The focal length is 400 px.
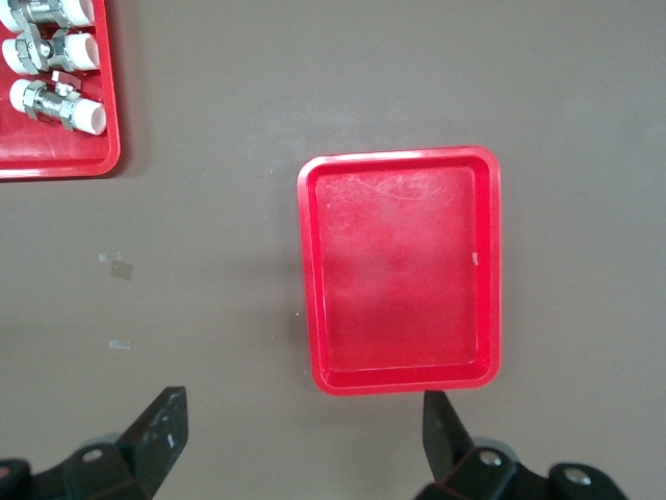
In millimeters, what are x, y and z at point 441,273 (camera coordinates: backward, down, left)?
(-569, 31, -150)

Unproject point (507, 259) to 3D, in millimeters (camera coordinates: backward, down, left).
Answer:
(-566, 12, -242)

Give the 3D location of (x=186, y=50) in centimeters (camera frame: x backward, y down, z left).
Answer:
(-52.8, -26.6, 19.7)

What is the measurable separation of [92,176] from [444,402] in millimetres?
583

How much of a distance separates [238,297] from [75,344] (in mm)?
257

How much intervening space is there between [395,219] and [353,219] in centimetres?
5.9

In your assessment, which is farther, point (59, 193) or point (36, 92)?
point (59, 193)

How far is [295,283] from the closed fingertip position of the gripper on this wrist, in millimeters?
414

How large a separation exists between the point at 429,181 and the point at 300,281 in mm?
227

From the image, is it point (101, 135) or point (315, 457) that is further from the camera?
point (315, 457)

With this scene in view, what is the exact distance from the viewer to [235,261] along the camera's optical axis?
57.1 centimetres

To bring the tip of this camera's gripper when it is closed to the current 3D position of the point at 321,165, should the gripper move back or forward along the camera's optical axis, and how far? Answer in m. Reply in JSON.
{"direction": "forward", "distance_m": 0.362}

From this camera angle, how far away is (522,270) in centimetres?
56.8

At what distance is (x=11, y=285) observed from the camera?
22.79 inches

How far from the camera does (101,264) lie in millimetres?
573

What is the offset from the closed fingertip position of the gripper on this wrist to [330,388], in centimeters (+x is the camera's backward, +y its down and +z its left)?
(-40.2, 13.2, -0.4)

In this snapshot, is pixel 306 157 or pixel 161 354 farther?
pixel 161 354

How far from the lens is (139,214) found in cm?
56.1

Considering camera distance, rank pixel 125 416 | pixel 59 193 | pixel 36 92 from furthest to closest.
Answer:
1. pixel 125 416
2. pixel 59 193
3. pixel 36 92

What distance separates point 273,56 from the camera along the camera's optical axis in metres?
0.528

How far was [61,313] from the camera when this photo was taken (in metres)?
0.585

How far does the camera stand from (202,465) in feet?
2.032

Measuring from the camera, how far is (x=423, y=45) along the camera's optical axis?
0.525m

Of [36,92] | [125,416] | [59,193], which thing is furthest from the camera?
[125,416]

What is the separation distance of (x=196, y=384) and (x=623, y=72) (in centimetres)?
73.7

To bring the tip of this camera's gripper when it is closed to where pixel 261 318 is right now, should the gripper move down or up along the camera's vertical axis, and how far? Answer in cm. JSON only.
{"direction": "down", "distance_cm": 3.7}

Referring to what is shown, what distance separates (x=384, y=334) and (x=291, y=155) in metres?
0.284
